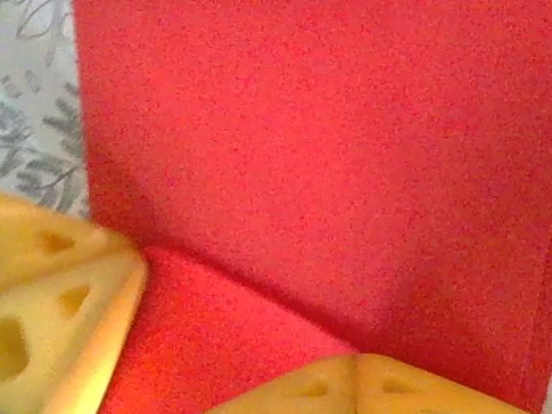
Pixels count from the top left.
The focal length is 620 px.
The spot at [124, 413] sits 6 inches from the camera.
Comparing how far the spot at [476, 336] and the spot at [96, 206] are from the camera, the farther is the spot at [96, 206].
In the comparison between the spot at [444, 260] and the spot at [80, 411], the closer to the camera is the spot at [444, 260].
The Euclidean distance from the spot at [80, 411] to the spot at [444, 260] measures 3 inches.
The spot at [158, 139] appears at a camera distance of 5 inches.
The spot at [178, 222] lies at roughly 5 inches from the camera.
